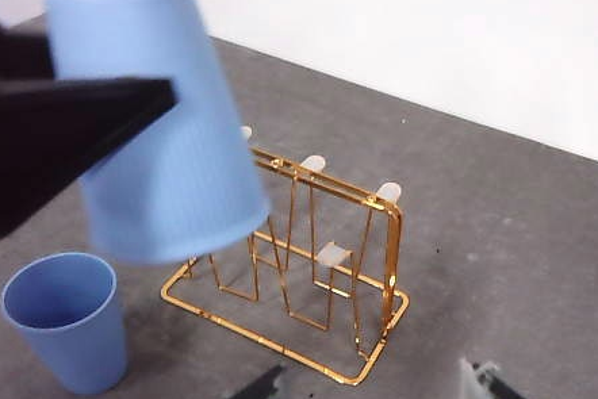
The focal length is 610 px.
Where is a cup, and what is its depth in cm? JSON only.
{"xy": [60, 300], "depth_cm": 52.0}
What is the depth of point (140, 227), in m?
0.269
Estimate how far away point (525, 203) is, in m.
0.765
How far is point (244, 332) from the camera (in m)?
0.585
